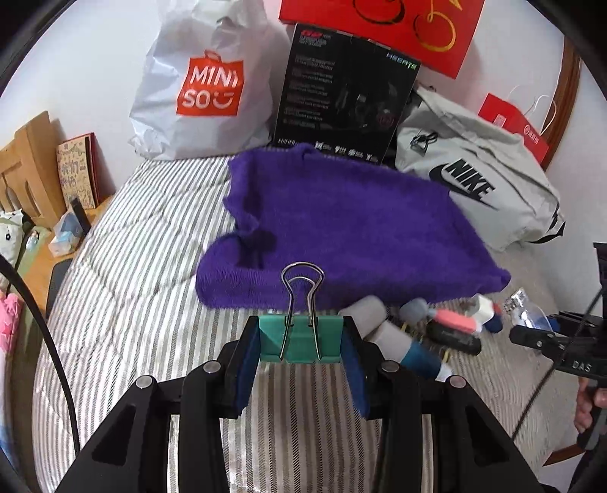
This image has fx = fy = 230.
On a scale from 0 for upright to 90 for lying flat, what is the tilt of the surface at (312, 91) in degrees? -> approximately 1°
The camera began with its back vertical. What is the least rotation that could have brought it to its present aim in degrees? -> approximately 46°
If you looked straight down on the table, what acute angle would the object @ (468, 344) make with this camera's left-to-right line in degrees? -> approximately 21°
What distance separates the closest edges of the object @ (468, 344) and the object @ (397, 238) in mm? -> approximately 22 mm
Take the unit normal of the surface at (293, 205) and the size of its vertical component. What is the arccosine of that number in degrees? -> approximately 2°
